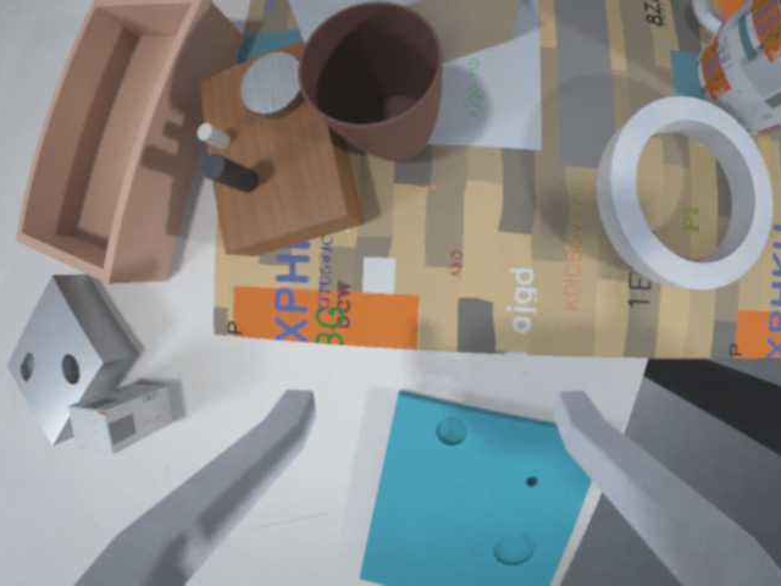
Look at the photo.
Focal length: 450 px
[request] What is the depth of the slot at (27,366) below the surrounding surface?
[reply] 6 millimetres
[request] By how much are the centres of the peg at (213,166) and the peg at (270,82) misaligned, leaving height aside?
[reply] 48 millimetres
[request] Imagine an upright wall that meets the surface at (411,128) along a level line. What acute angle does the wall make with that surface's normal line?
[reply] 87 deg
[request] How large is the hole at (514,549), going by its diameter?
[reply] 24 millimetres
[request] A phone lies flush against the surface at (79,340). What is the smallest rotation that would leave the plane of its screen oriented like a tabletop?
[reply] 1 deg
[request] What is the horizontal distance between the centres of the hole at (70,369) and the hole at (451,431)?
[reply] 235 millimetres
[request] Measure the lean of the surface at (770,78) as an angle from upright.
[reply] 1 deg
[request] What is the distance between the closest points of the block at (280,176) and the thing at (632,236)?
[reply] 124 millimetres
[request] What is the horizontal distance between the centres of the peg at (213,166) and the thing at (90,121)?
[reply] 109 millimetres
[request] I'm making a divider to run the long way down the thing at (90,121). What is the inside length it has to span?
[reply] 147 millimetres
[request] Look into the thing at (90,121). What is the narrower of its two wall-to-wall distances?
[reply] 86 millimetres
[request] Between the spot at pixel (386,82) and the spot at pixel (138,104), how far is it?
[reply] 171 millimetres
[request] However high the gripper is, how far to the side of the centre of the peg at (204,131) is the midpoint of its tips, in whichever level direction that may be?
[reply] 153 millimetres
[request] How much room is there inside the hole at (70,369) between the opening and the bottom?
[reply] 11 millimetres
